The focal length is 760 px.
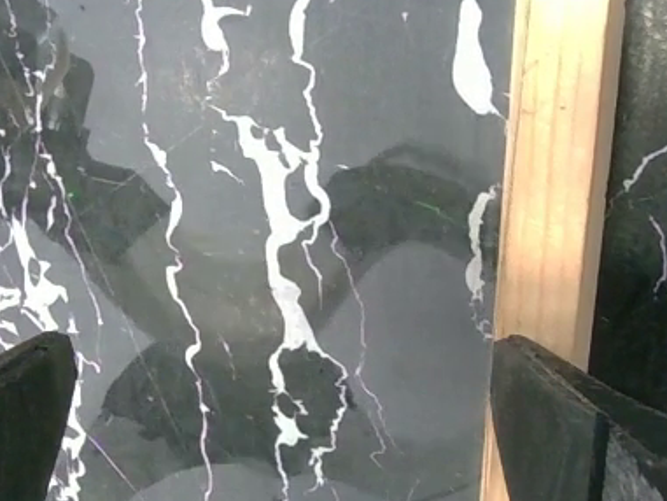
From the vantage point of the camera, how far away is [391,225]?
18.2 cm

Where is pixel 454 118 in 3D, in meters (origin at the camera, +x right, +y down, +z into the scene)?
(0.027, -0.029, 0.170)

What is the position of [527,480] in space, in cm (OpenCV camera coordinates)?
(3.2, 3.8, 12.3)

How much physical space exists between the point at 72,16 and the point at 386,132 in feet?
0.338

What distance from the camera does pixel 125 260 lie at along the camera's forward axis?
0.226 meters

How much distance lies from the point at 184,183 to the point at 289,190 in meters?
0.034

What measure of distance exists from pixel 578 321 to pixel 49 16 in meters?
0.171

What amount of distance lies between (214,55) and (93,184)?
0.194 feet

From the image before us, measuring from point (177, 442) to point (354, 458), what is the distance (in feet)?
0.201

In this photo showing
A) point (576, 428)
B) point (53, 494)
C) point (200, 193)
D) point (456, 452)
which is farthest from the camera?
point (53, 494)

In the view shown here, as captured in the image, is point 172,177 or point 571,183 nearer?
point 571,183

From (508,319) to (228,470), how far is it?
0.109m

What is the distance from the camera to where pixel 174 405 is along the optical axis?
0.228 meters

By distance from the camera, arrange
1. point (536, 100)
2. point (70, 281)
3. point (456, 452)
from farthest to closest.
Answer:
1. point (70, 281)
2. point (456, 452)
3. point (536, 100)

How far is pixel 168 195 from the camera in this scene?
212mm

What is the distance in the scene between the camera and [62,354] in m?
0.145

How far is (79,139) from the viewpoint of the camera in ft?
0.737

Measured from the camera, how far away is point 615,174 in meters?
0.156

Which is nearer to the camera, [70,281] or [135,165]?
[135,165]

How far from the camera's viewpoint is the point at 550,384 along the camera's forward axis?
114 millimetres

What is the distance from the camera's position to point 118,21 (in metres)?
0.209

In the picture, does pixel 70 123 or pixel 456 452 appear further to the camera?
pixel 70 123

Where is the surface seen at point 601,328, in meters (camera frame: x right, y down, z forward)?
(0.057, 0.017, 0.163)
